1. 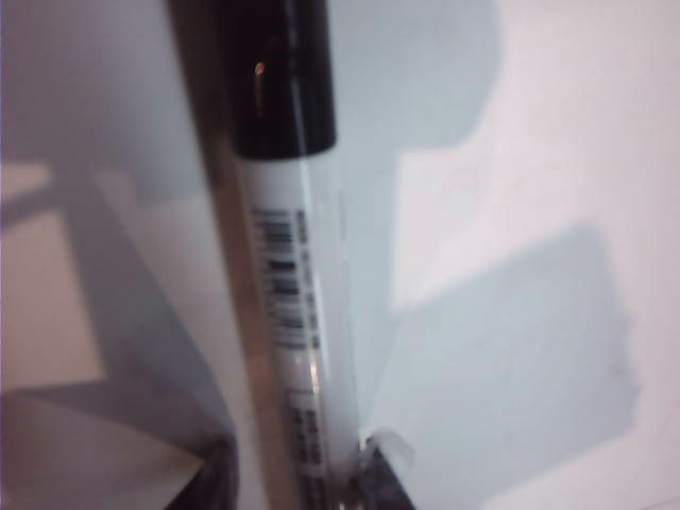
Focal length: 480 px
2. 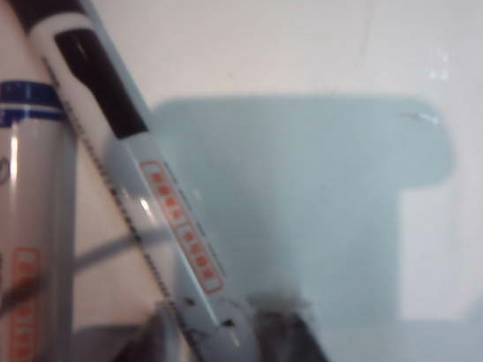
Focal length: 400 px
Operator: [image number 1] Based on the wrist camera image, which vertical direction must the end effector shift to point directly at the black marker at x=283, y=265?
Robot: Up
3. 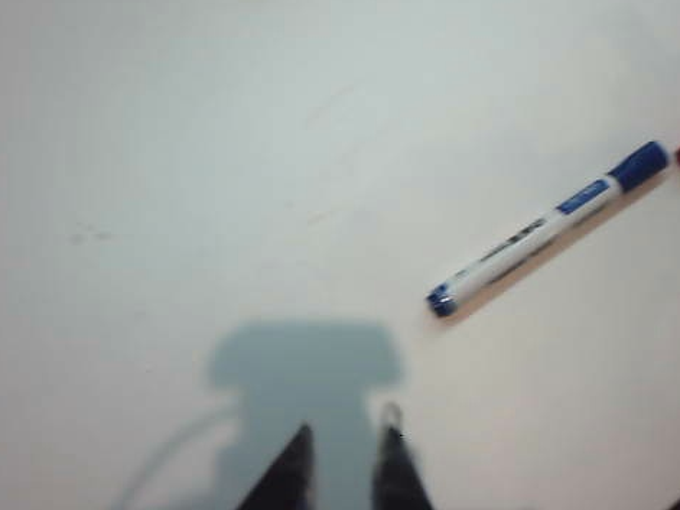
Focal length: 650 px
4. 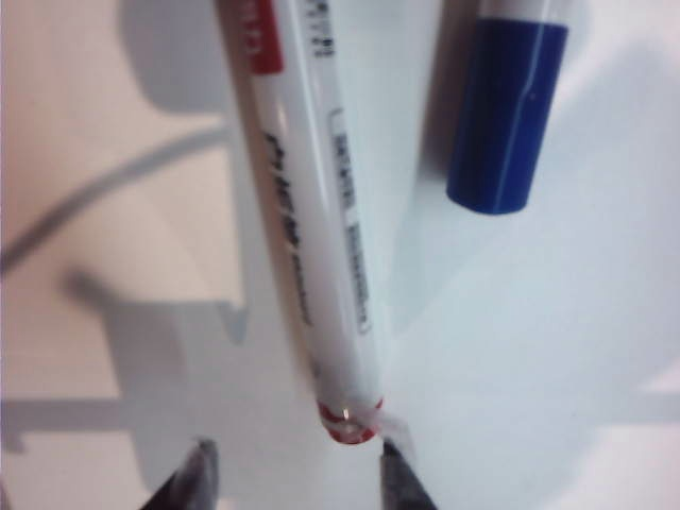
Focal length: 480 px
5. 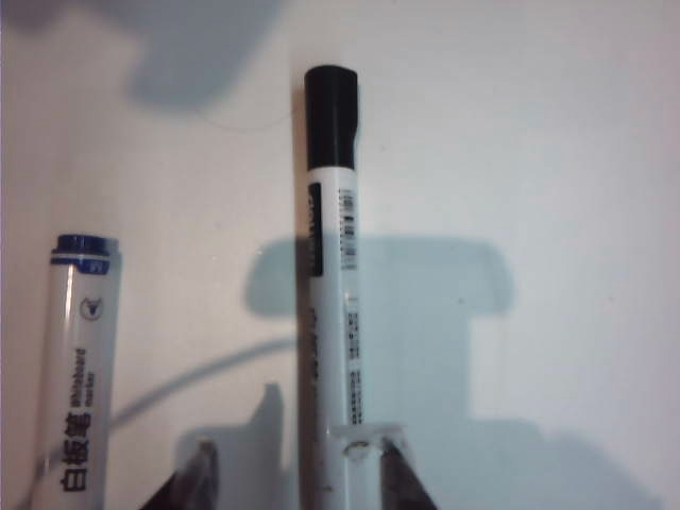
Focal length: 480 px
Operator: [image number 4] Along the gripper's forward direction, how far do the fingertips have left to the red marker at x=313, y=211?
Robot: Approximately 19 millimeters
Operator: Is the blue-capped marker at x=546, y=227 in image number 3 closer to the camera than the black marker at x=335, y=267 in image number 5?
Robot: No
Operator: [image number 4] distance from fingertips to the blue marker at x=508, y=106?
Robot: Approximately 73 millimeters
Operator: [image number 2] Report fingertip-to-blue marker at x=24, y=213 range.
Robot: Approximately 53 millimeters
